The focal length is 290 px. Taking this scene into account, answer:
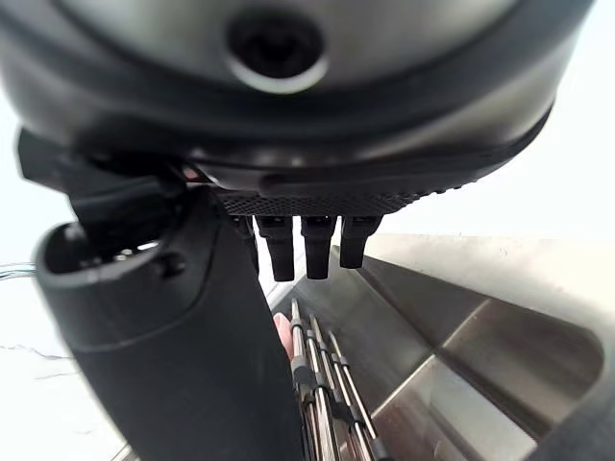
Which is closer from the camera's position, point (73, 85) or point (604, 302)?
point (73, 85)

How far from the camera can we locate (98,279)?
47mm

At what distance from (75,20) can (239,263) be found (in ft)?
0.146

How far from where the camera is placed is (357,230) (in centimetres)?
13.9

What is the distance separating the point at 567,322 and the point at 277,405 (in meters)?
0.169

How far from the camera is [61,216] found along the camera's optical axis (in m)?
0.553

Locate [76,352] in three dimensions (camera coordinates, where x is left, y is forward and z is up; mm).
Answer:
(38, 48, -19)

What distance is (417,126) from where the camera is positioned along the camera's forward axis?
5.1cm

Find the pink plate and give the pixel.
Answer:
[282,337]

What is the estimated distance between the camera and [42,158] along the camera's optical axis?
51mm

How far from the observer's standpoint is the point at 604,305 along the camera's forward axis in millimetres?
100

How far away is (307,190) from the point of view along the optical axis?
6.7 centimetres

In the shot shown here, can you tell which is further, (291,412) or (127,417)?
(291,412)

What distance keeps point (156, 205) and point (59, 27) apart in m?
0.027

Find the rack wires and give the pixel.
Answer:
[323,384]

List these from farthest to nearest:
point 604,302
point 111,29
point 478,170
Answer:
point 604,302
point 478,170
point 111,29

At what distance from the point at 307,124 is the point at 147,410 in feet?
0.191

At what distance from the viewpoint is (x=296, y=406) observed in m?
0.077

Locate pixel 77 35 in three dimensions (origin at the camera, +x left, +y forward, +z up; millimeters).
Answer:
(31, 39, 28)
